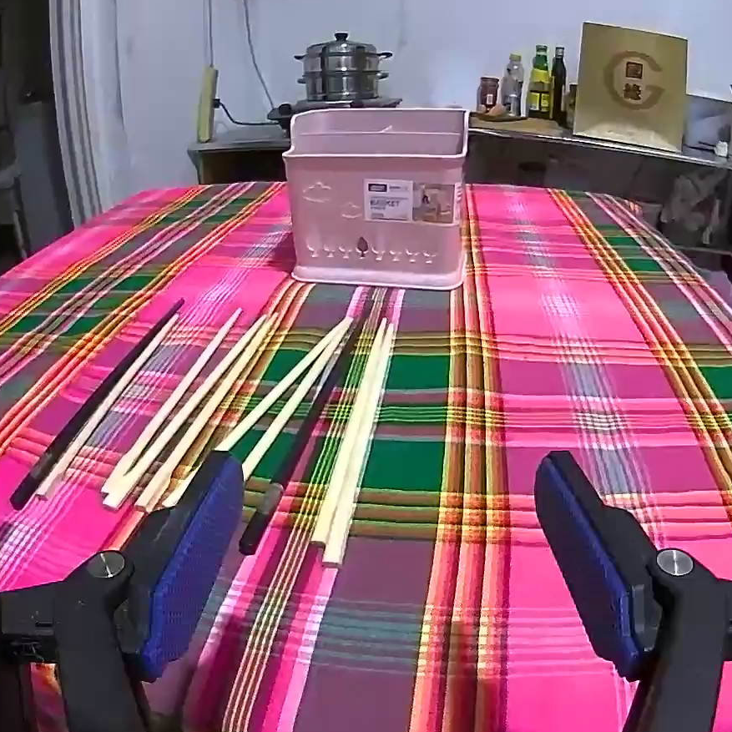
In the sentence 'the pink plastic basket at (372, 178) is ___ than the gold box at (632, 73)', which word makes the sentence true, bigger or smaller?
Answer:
smaller
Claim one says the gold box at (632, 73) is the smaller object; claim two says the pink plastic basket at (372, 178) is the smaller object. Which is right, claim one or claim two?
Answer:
claim two
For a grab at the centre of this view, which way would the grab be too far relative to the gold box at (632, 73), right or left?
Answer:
left
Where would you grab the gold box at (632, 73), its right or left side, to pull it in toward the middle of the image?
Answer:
left
